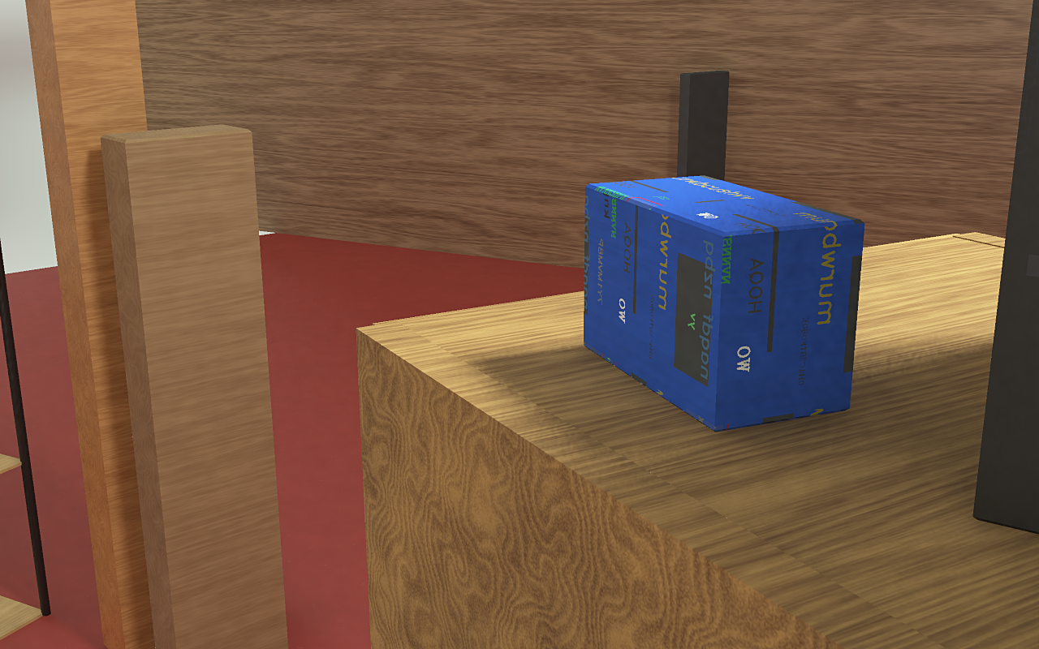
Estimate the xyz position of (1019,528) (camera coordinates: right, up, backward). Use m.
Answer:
(0.092, -0.038, -0.211)

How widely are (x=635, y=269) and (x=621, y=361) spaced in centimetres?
2.7

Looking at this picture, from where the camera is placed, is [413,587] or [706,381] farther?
[413,587]

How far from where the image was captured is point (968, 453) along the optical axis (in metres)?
0.25

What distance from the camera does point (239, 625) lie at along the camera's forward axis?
185.5cm

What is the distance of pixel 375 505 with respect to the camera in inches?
13.56

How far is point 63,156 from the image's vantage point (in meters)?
1.66

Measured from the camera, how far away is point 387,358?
0.32m

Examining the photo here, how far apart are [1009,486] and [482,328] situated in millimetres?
165

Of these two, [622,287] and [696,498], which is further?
[622,287]

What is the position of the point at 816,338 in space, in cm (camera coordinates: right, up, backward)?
(6.8, -0.3, -26.1)

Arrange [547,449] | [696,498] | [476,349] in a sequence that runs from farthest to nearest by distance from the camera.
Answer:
[476,349] > [547,449] > [696,498]

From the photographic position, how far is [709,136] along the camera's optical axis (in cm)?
410.7

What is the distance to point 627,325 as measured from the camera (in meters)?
0.29

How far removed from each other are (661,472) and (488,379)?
6.9 cm

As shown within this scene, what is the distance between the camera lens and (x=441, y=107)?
4705 mm

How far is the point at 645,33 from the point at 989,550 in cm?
418.3

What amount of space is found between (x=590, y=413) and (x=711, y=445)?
1.27 inches

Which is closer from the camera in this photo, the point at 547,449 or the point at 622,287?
the point at 547,449

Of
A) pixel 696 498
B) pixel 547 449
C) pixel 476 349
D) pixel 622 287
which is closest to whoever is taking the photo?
pixel 696 498

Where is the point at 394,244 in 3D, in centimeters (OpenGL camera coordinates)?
(-54.2, 34.8, -498.8)

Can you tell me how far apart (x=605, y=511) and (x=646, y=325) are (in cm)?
6.7

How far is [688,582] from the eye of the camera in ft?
0.68
